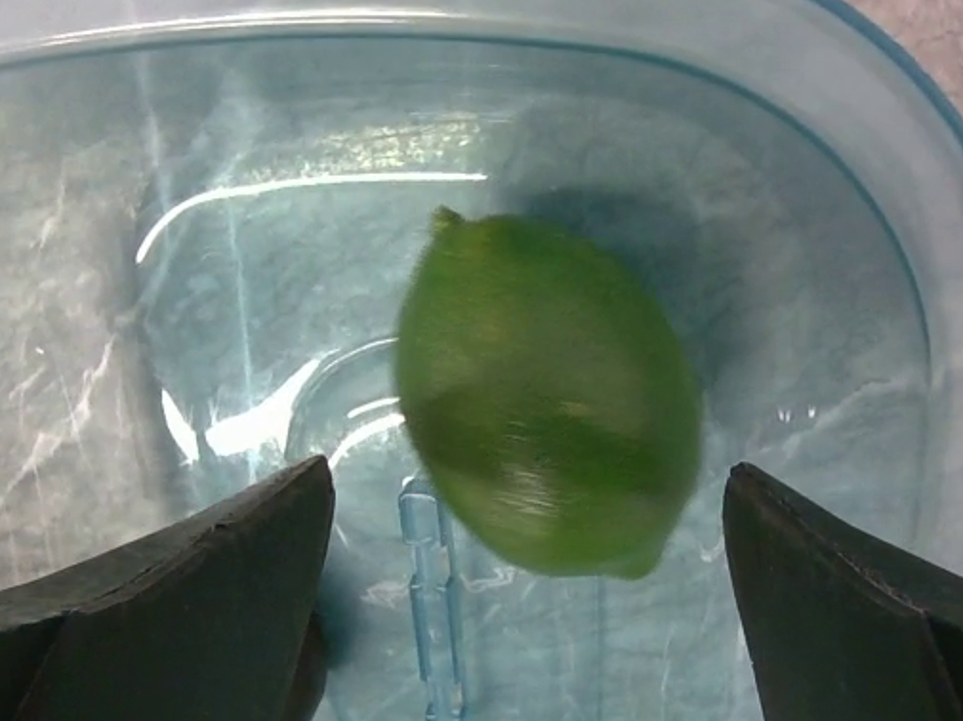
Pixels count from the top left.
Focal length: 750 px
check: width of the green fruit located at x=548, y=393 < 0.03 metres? no
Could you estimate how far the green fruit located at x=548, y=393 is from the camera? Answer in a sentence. Along the camera's viewing axis, the green fruit located at x=548, y=393 is 15.6 centimetres out.
